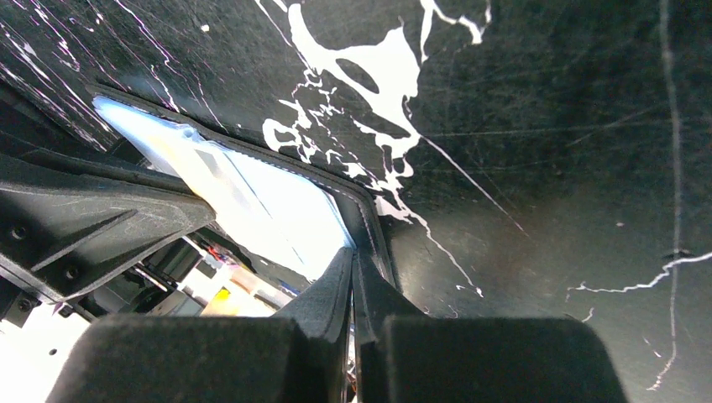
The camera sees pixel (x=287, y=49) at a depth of eight centimetres.
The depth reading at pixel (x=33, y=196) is fifteen centimetres.
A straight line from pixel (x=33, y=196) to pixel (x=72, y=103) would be thirteen centimetres long.
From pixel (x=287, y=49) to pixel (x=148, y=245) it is fifteen centimetres.
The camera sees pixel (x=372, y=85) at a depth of seven centimetres.
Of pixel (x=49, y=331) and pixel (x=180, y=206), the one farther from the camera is pixel (x=49, y=331).
